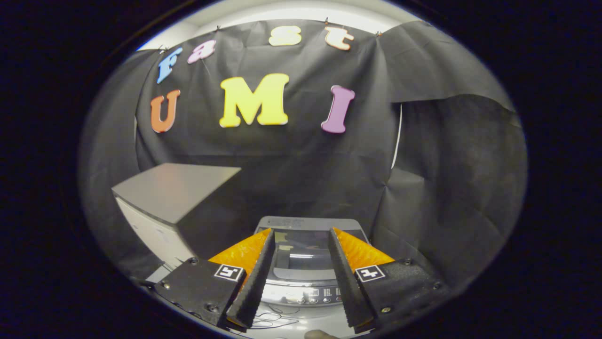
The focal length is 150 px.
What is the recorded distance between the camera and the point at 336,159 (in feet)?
2.684

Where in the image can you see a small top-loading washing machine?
(301, 282)

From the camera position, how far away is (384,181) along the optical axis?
745 mm

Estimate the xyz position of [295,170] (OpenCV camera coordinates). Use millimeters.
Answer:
(-55, -4, 815)

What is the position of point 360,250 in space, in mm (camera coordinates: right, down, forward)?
(44, 71, 99)

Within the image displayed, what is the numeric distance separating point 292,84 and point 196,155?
693mm

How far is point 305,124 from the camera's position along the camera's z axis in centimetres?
72.3

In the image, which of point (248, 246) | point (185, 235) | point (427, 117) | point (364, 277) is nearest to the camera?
point (364, 277)

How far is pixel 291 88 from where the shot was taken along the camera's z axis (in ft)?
2.099

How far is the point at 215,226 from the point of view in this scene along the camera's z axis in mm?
299

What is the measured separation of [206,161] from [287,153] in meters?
0.478

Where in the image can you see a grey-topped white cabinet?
(174,190)

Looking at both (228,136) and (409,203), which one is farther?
(228,136)

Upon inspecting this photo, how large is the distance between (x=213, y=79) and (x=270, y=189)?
2.693ft

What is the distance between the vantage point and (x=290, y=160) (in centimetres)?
79.5

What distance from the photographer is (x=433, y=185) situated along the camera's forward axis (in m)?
0.479

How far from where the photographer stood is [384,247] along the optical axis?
0.656 meters

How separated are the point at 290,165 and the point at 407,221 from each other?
2.301 feet
